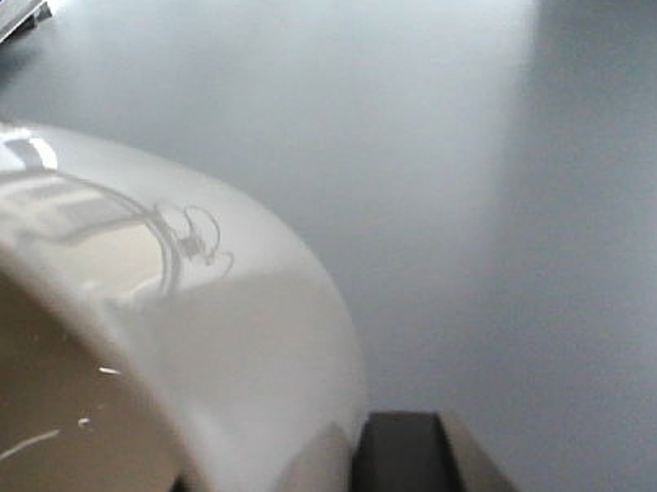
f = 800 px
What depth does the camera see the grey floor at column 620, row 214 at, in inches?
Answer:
The depth is 65.1in.
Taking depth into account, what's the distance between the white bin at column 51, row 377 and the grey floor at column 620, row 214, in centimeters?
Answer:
Close to 161.9cm.
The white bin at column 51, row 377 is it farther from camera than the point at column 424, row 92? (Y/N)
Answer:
N
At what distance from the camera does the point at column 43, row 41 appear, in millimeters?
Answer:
2417mm, roughly.
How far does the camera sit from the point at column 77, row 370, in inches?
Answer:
6.9in.
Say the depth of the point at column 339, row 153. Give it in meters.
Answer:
I'd say 1.882m.
